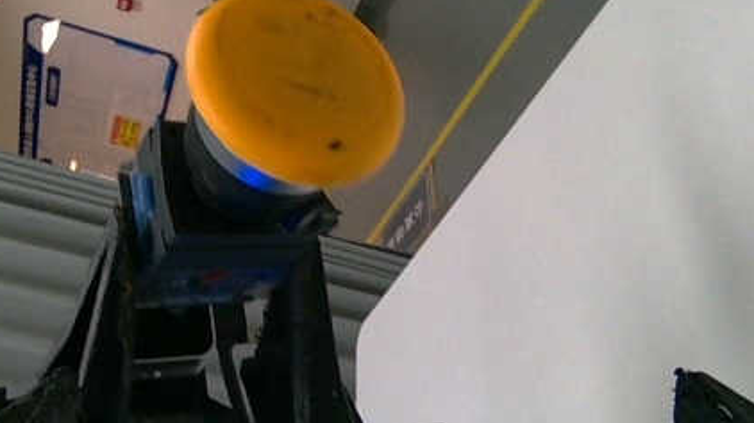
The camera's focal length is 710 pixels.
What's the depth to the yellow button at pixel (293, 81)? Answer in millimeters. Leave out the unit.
110
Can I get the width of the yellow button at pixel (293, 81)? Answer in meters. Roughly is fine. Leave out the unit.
0.04
